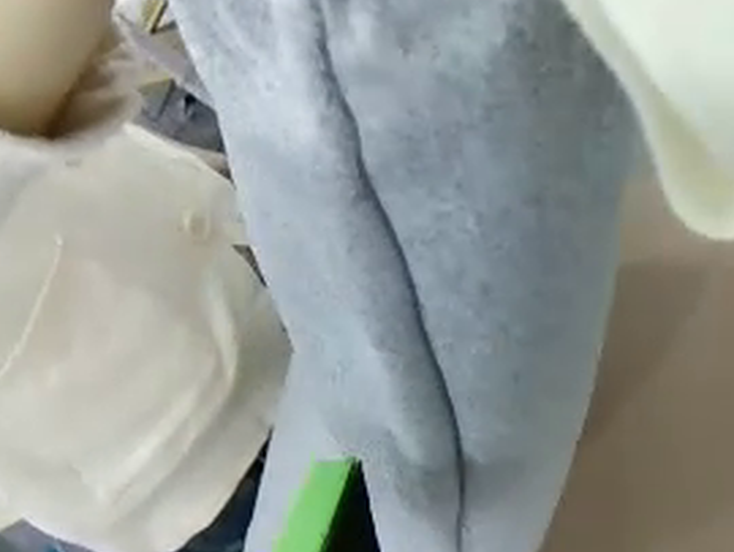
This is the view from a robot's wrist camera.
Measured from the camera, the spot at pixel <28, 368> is 61.2 cm away.
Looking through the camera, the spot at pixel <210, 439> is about 72.5 cm away.
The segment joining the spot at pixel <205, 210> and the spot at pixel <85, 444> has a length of 19.6 cm.
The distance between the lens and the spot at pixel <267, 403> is 76.0 cm.
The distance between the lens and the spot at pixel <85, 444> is 65.5 cm.
